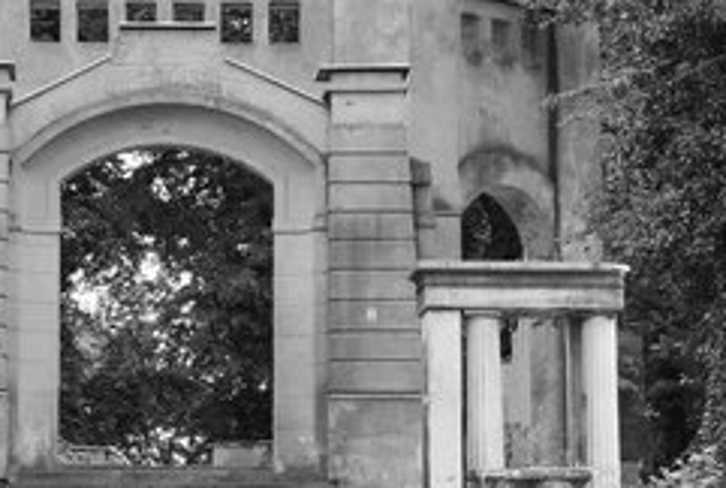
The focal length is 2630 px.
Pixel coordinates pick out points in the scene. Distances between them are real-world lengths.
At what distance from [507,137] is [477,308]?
9.63 meters

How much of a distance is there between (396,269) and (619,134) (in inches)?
160

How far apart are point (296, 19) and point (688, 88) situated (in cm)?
703

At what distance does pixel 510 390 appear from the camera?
31823 millimetres

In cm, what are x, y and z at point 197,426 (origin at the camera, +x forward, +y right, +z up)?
(4037, -254, -279)

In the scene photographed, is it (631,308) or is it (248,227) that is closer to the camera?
(631,308)

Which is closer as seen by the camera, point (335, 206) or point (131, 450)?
point (335, 206)

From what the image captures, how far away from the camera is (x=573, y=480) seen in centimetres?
1817

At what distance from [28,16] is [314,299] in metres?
4.51

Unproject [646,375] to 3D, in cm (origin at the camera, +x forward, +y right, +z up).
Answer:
(3319, 351, -163)

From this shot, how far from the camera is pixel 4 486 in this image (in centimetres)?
2725

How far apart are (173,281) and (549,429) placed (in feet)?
34.6

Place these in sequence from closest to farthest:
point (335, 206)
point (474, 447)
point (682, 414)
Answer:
1. point (474, 447)
2. point (335, 206)
3. point (682, 414)

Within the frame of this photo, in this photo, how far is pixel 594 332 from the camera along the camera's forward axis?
852 inches

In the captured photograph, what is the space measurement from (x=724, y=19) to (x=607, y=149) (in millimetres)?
5388

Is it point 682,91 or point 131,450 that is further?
point 131,450

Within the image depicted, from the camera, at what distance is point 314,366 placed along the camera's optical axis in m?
29.1

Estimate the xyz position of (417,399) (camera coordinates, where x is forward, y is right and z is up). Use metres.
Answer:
(28.08, 0.57, -1.64)

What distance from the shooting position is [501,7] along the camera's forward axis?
31.3m

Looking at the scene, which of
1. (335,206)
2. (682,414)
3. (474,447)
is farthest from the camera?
(682,414)

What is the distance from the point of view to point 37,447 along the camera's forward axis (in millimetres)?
28714

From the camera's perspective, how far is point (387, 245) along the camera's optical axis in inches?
1120

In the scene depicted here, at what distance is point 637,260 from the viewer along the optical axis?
24.9 m
